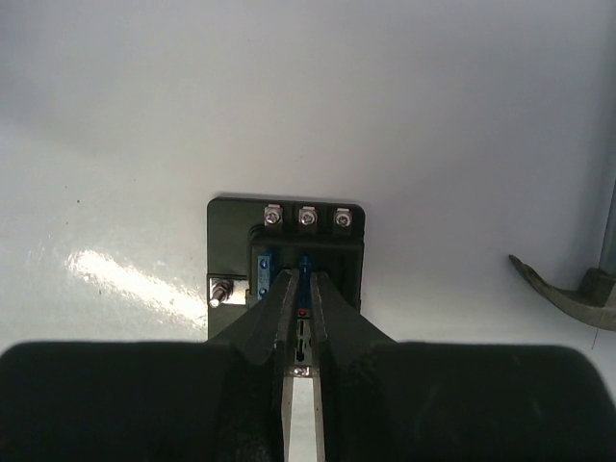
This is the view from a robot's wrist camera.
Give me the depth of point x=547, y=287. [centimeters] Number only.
15.9
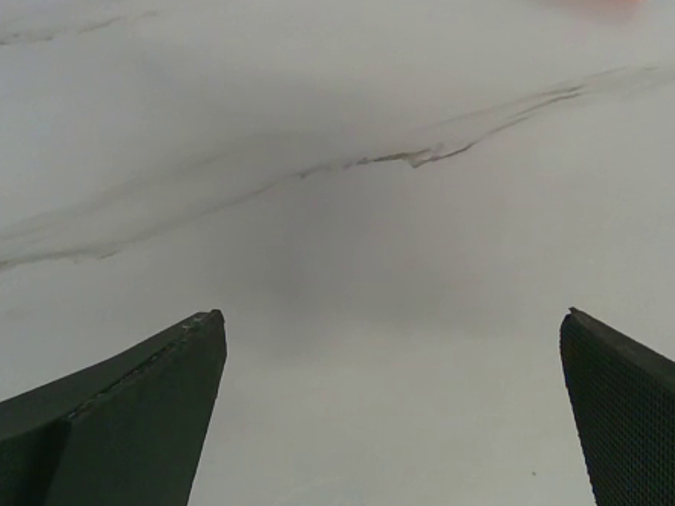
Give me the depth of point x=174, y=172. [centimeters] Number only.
25.2
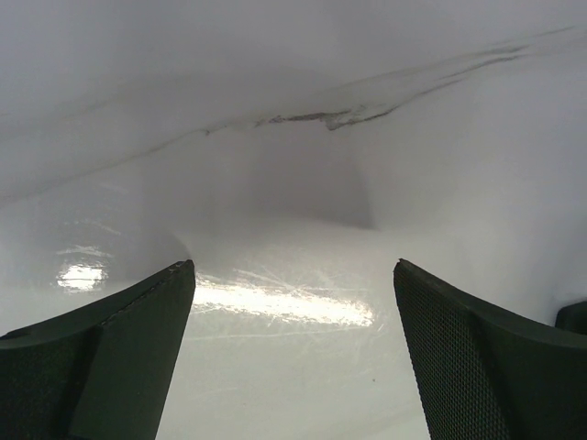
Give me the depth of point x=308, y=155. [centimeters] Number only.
14.8
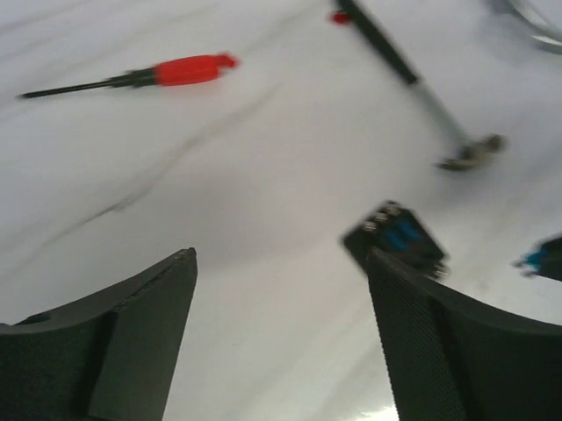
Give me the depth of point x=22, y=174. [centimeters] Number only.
26.2
